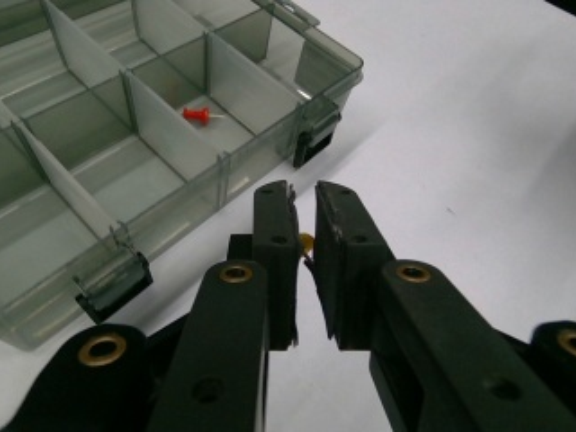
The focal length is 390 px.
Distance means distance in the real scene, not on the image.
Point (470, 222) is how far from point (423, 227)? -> About 2.9 cm apart.
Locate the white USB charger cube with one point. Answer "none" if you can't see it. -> none
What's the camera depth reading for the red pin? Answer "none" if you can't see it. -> The depth is 21.0 cm.
